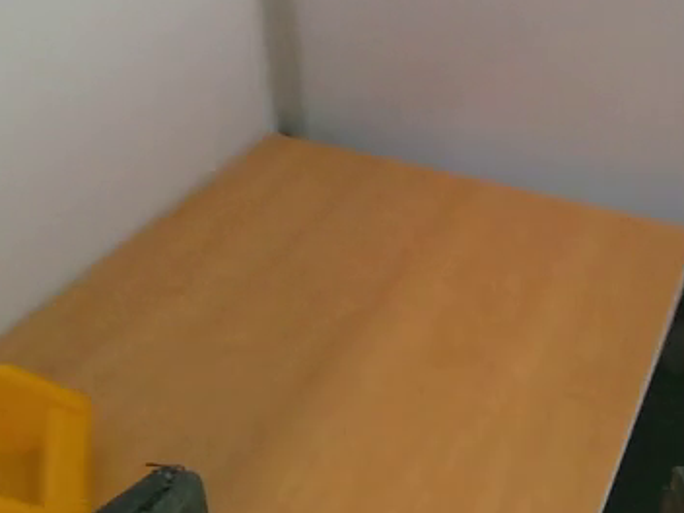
Q1. Using depth, how far is the spot at x=259, y=263 from the spot at x=239, y=440?
A1. 0.215 metres.

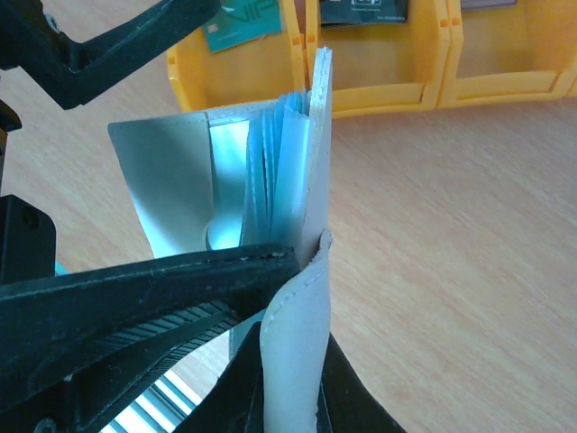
Q2. Using depth, how far is the spot at x=45, y=412 from the spot at x=514, y=381?
A2. 0.407 metres.

